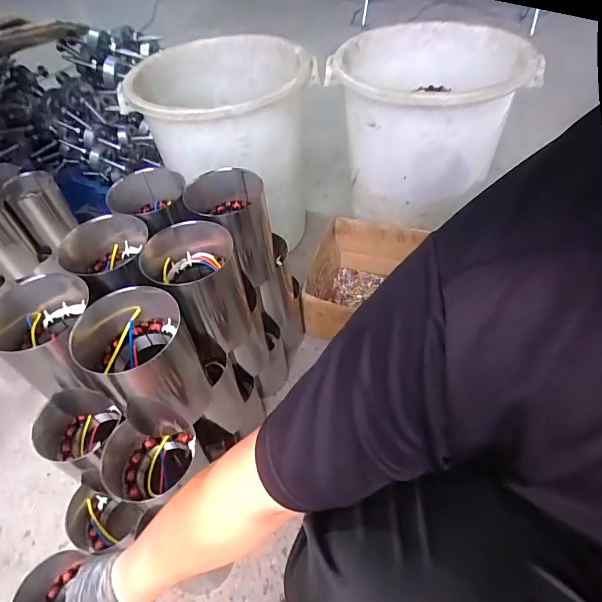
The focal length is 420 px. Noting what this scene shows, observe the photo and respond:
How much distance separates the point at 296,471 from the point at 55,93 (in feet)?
3.96

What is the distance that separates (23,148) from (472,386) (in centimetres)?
152.3

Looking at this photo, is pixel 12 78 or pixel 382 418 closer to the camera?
pixel 382 418

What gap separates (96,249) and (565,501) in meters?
0.64

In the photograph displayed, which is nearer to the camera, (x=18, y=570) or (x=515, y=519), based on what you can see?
(x=515, y=519)

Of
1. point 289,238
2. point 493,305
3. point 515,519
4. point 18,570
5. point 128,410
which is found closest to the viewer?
point 493,305

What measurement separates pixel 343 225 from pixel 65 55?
0.87 m

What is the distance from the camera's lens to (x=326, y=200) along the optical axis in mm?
1388

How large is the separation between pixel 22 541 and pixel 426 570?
798mm

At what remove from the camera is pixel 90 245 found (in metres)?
0.63

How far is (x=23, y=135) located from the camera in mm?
1280

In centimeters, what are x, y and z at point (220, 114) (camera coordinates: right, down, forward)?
(-15.5, -35.8, 80.5)

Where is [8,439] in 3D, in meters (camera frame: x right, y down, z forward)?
(-0.621, 0.294, 0.893)

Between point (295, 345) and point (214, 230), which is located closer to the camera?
point (214, 230)

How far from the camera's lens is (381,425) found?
273 millimetres

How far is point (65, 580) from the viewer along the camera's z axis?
645 mm

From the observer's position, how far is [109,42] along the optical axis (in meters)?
1.11

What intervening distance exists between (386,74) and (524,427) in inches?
41.03

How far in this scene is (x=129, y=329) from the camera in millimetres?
532

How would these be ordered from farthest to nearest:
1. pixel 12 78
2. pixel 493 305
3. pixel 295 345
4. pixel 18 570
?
pixel 12 78, pixel 295 345, pixel 18 570, pixel 493 305

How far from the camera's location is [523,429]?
217mm

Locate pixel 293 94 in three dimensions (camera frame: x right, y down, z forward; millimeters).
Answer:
(-15, -421, 854)

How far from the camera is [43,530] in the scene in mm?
776
